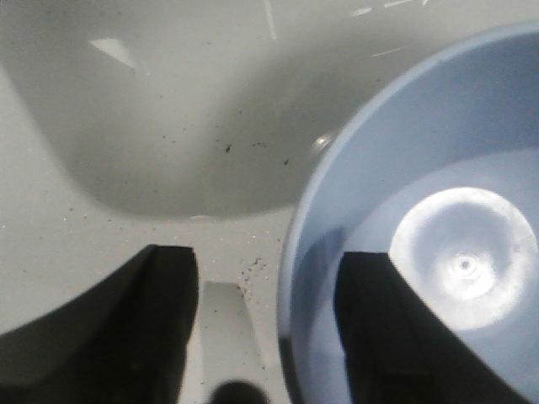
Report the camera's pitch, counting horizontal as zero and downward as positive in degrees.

87 degrees

